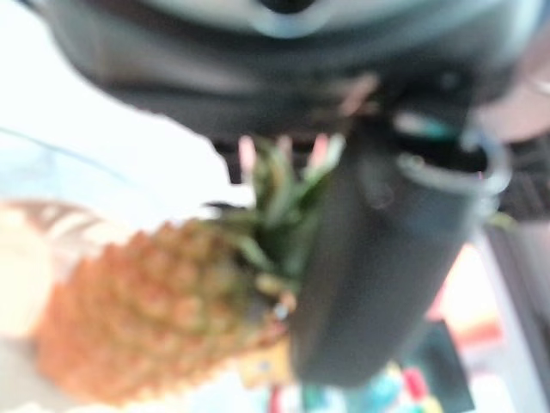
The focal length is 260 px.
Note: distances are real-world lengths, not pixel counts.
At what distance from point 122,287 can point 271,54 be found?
11.7 centimetres

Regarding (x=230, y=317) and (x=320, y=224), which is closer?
(x=320, y=224)

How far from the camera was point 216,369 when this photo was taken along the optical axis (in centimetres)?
12.5

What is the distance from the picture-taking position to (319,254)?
6.5cm

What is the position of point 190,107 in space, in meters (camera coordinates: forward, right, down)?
(0.064, -0.024, -0.027)

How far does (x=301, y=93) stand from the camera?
0.185 ft

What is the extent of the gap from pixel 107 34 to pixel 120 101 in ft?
0.061

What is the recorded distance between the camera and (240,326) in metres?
0.113

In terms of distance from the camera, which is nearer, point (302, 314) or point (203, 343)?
point (302, 314)

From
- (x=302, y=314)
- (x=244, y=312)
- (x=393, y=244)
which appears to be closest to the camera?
(x=393, y=244)

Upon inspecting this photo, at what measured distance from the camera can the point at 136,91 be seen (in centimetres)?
6.1

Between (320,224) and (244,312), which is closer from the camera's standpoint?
(320,224)

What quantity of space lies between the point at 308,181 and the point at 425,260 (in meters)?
0.058

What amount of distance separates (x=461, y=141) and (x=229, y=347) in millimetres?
116

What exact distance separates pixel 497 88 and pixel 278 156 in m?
0.064

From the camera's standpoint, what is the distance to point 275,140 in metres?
0.077

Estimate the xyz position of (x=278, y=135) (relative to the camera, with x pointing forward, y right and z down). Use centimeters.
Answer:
(7.4, -0.3, -2.3)

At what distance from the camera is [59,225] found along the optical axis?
14.7 cm

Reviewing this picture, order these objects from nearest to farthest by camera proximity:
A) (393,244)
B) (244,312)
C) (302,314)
(393,244) < (302,314) < (244,312)

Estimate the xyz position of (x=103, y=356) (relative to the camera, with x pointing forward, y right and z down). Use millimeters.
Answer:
(114, -81, 62)

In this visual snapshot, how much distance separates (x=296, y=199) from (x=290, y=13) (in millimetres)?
60

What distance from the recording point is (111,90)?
6.1 cm

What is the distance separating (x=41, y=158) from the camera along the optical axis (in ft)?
0.842
